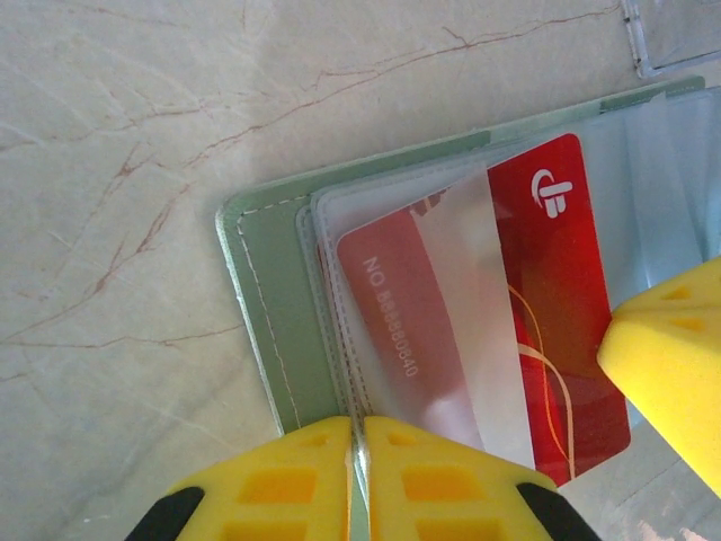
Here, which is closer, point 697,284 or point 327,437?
point 327,437

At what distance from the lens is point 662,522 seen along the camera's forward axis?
0.635ft

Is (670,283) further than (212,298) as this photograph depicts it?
Yes

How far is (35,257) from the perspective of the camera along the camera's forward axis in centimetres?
6.5

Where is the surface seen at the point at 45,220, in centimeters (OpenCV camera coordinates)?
(-4.5, -0.8, 6.4)

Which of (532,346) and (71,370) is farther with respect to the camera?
(532,346)

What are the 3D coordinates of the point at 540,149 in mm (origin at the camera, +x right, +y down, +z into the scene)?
(38, -25, 89)

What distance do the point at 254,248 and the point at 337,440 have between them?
0.04 metres

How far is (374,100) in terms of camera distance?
89mm

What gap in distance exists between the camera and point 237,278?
0.08 m

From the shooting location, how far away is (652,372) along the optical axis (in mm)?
93

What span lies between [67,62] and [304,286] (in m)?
0.05

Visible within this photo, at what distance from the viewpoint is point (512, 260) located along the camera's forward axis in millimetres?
93

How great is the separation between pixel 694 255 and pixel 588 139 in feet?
0.21

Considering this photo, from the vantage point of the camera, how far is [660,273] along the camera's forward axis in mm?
133

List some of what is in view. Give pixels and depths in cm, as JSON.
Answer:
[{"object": "desk", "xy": [136, 135], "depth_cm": 6.9}]

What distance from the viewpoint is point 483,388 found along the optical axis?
9.7 cm

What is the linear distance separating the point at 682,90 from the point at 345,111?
123 mm
